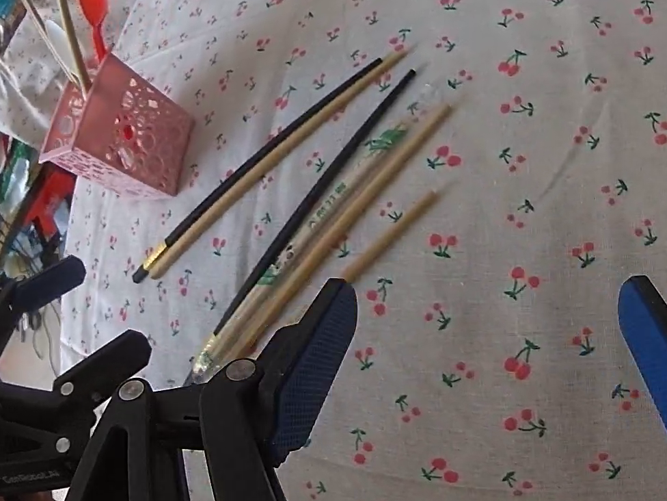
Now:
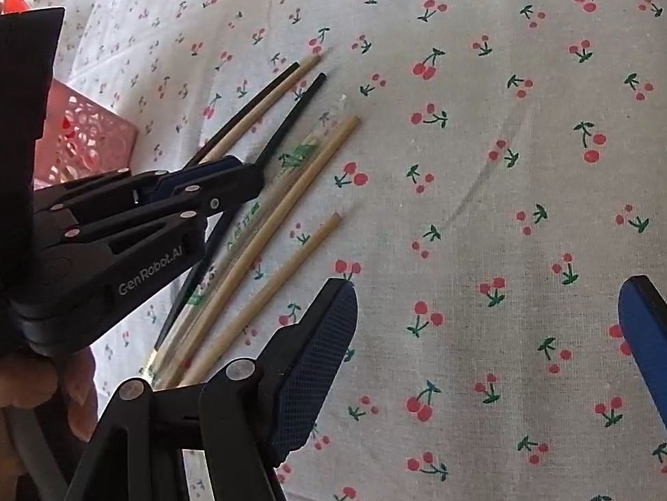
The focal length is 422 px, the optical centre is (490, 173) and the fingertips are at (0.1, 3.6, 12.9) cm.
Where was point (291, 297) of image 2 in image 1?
[382, 272]
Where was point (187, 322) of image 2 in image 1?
[257, 303]
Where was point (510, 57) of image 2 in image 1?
[585, 59]
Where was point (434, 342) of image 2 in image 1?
[532, 303]
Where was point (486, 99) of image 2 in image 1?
[568, 93]
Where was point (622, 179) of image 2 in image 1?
out of view
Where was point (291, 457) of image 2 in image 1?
[374, 434]
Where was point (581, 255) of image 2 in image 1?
[659, 220]
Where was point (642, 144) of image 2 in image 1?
out of view
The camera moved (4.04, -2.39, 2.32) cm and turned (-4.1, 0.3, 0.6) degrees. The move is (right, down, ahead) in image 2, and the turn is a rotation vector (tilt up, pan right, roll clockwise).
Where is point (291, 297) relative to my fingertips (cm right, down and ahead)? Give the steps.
Same point in image 1: (382, 272)
Lens distortion: too large to triangulate
Depth: about 17.7 cm
Right of the camera: about -9.3 cm
Down from the camera: about 5.8 cm
From the fingertips = (right, down, depth) - fingertips = (-9.3, 5.8, 17.7) - (0.1, 3.6, 12.9) = (-9.4, 2.2, 4.8) cm
Is that point where the fingertips would close? no
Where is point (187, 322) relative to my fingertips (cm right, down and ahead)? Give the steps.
Same point in image 1: (257, 303)
Lens distortion: too large to triangulate
Depth: about 17.7 cm
Right of the camera: about -16.6 cm
Down from the camera: about 8.2 cm
From the fingertips = (right, down, depth) - fingertips = (-16.6, 8.2, 17.7) - (0.1, 3.6, 12.9) = (-16.7, 4.6, 4.8) cm
Is that point where the fingertips would close? no
